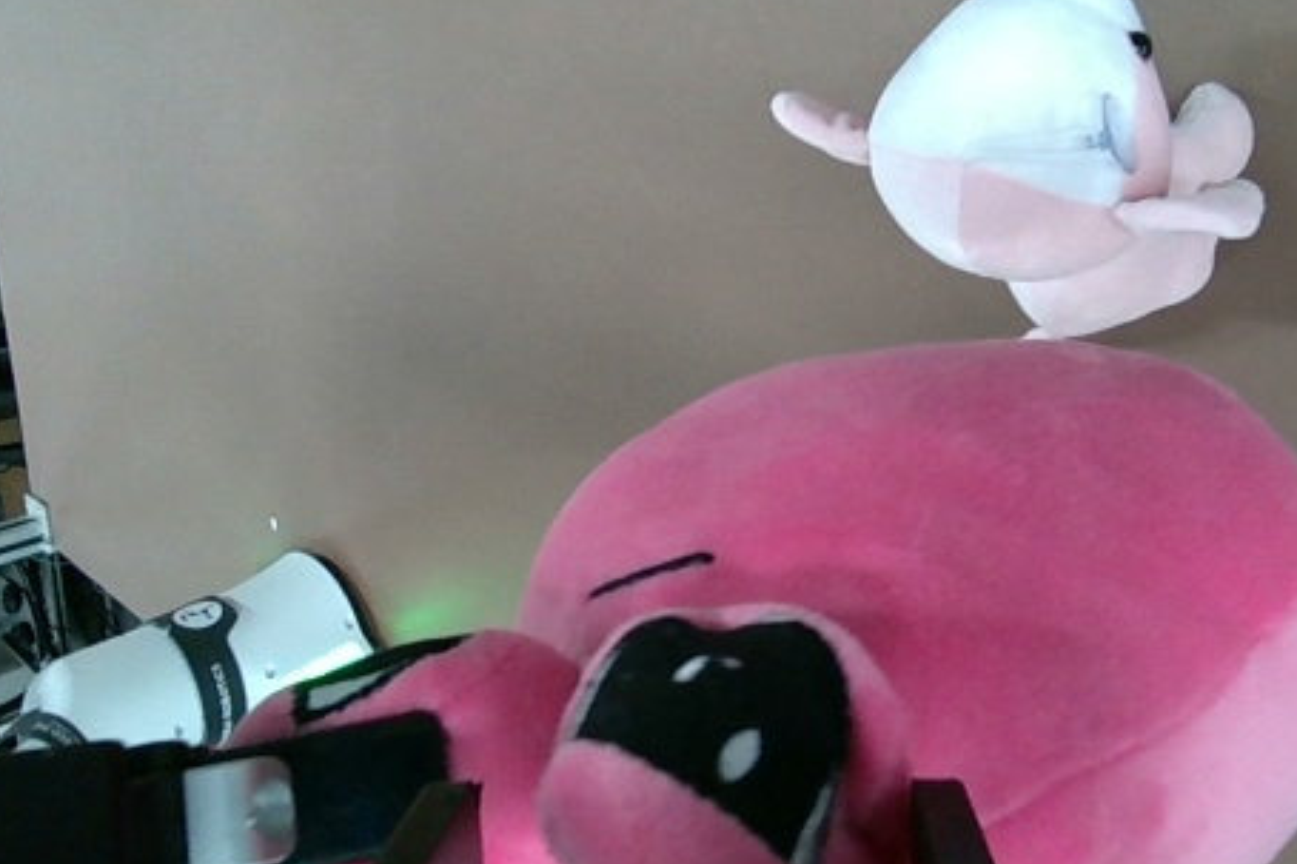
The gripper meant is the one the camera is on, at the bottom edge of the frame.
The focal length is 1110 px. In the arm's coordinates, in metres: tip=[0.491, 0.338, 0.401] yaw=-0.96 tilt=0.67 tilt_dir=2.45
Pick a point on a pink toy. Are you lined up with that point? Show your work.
Pink toy: pixel (1027, 155)
Going straight down, the gripper lands at: (692, 825)
Gap right in the image ≈ -0.057 m, ignoring height (the point only appears right of the landing spot because of the viewpoint)
Gap up in the image ≈ 0.085 m
Image right, in the arm's axes = (cos(yaw), sin(yaw)) = (cos(-0.96), sin(-0.96)) = (0.574, -0.819)
Image up, in the arm's axes = (-sin(yaw), cos(yaw)) = (0.819, 0.574)
Move = gap right × image right + gap up × image up = -0.057 × (0.574, -0.819) + 0.085 × (0.819, 0.574) = (0.037, 0.095) m
New position = tip + move = (0.491, 0.338) + (0.037, 0.095) = (0.528, 0.433) m
Length of the move = √(0.037² + 0.095²) = 0.102 m
Lined up (within 0.02 m)? 0.102 ≥ 0.02, so no
